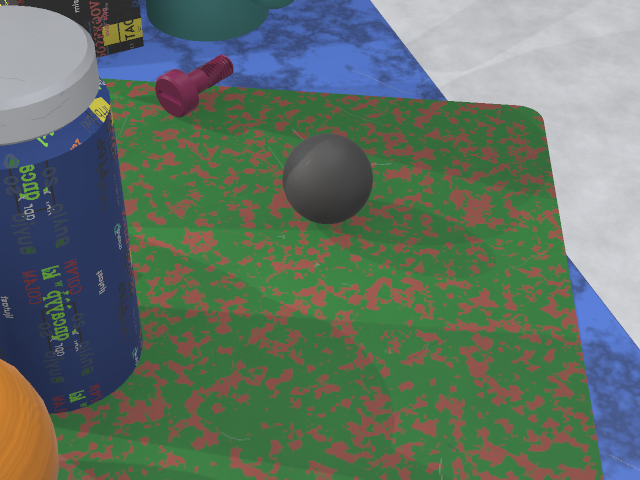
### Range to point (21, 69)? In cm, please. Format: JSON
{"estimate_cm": 28.1}

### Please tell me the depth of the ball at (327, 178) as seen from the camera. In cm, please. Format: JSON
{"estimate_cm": 41.5}

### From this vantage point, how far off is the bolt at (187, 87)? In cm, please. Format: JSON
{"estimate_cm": 48.7}

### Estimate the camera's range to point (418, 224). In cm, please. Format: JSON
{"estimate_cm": 44.5}

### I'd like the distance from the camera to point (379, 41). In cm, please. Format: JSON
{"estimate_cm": 56.2}

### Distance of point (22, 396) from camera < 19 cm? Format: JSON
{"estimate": false}

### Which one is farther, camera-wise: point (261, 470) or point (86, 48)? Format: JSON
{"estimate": "point (261, 470)"}

